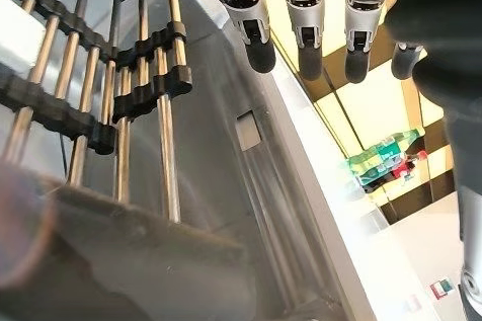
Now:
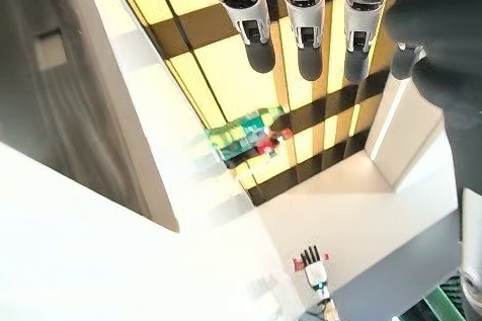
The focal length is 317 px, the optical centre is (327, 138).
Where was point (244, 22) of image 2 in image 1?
on the gripper
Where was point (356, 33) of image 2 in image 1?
on the gripper
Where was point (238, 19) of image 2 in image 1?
on the gripper
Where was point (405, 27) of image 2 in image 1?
on the gripper
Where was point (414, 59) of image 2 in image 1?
on the gripper
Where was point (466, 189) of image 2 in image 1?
on the gripper
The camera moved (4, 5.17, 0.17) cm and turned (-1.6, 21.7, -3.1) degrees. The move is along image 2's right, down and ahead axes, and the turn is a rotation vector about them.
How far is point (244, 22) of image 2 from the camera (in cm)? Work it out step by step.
Same point in image 1: it moves with the camera, so can't triangulate
Depth ≈ 13.7 cm
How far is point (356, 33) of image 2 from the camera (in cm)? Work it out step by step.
Same point in image 1: it moves with the camera, so can't triangulate
Depth ≈ 15.7 cm
